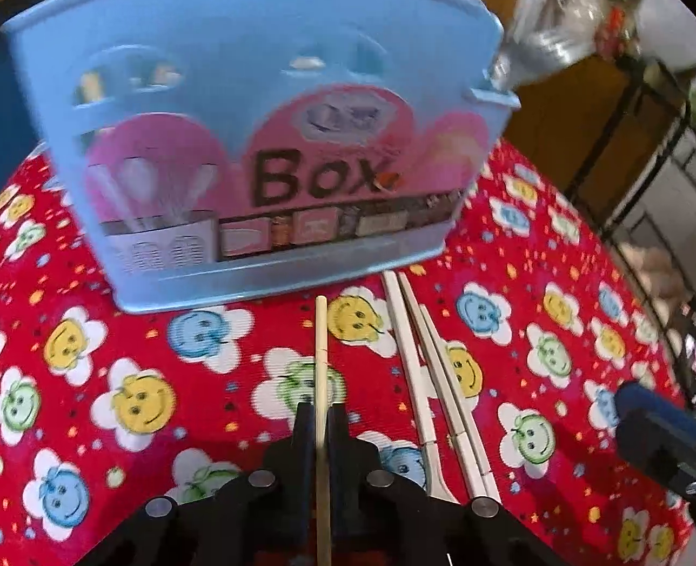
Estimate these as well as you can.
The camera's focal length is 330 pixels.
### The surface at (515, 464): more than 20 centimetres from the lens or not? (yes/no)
no

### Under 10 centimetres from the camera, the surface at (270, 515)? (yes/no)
yes

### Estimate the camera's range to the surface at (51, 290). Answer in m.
The depth is 0.132 metres.

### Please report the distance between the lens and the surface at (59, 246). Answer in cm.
Roughly 15.1 centimetres.

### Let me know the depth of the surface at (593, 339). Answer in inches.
Close to 7.4 inches.

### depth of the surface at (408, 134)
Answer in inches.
Maybe 4.4 inches.

